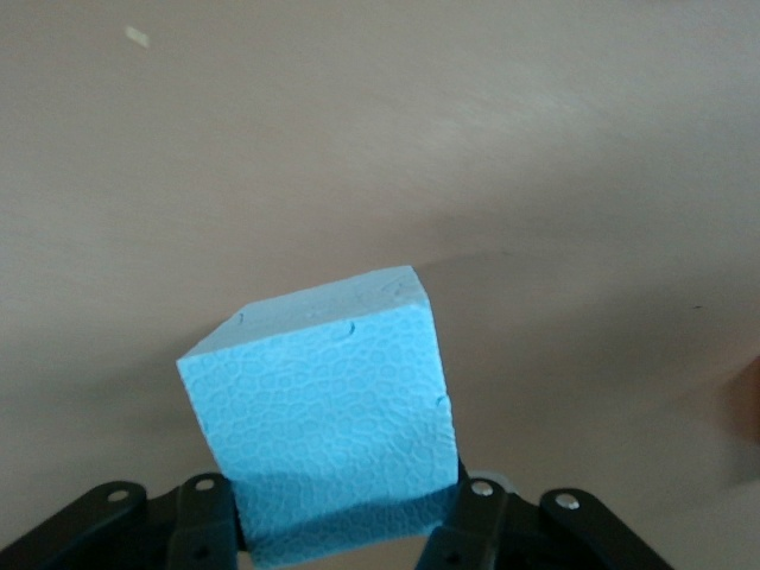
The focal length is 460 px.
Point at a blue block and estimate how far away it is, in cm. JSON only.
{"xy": [317, 388], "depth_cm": 12.0}
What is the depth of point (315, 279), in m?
0.195
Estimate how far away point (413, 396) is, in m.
0.123
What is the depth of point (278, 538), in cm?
12.5
